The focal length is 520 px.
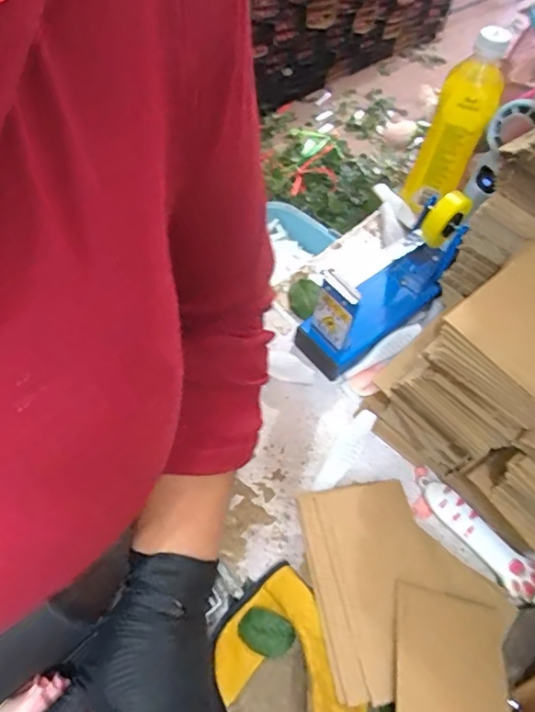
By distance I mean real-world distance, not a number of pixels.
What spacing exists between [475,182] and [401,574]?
443 mm

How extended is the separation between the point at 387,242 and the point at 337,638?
1.387ft

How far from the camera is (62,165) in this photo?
0.478ft

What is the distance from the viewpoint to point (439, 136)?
1.895ft

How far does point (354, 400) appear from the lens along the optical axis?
1.715 ft

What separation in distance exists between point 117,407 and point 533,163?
386 millimetres

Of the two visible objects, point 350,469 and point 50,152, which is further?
point 350,469

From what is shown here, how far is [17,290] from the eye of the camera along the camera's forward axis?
14.8 centimetres

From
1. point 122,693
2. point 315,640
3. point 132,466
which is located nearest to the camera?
point 132,466

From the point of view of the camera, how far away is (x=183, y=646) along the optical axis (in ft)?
1.087

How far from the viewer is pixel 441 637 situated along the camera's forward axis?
1.268 feet

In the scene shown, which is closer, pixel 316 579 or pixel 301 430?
pixel 316 579

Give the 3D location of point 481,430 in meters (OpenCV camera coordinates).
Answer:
(0.159, 0.054, 0.394)

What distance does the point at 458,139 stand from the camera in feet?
1.862

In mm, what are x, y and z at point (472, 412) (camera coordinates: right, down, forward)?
(152, 41, 392)

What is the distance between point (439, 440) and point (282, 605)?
180 mm

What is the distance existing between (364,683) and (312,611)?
0.055 metres

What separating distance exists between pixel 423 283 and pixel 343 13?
238.7cm

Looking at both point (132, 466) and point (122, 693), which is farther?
point (122, 693)

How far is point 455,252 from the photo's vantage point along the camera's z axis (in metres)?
0.521

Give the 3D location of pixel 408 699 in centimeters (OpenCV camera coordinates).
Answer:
(9.2, 22.3, 36.2)

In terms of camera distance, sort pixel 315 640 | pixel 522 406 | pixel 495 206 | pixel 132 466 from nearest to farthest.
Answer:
pixel 132 466 → pixel 522 406 → pixel 315 640 → pixel 495 206

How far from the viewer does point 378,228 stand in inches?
26.06
